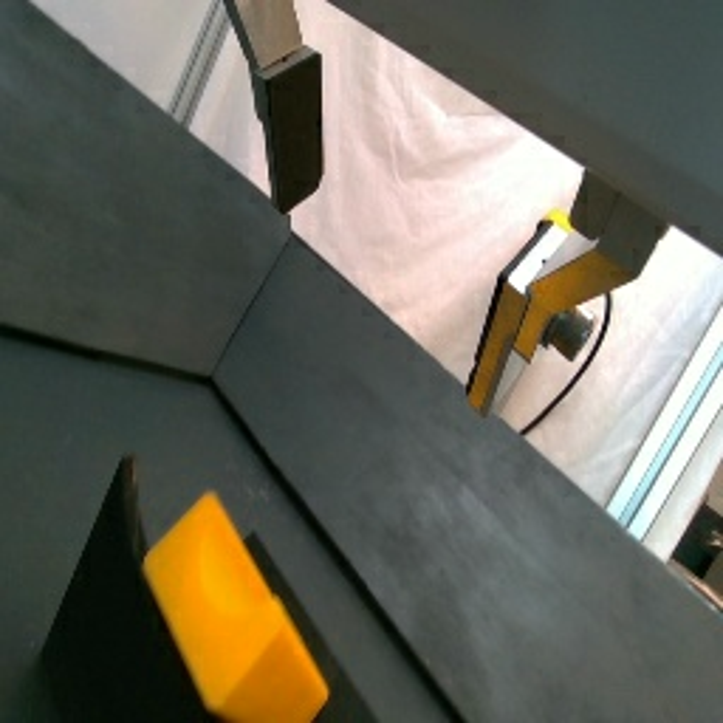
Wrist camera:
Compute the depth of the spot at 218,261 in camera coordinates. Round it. The estimated depth of the spot at 218,261 from the camera is 50 centimetres.
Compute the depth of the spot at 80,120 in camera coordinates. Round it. The estimated depth of the spot at 80,120 from the camera is 38 centimetres.
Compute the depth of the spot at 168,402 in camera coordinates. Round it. The estimated depth of the spot at 168,402 from the camera is 40 centimetres.
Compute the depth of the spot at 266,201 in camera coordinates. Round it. The estimated depth of the spot at 266,201 from the camera is 59 centimetres.
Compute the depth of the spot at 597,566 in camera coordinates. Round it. The estimated depth of the spot at 597,566 from the camera is 37 centimetres.
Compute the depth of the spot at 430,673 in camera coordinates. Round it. The estimated depth of the spot at 430,673 from the camera is 32 centimetres.
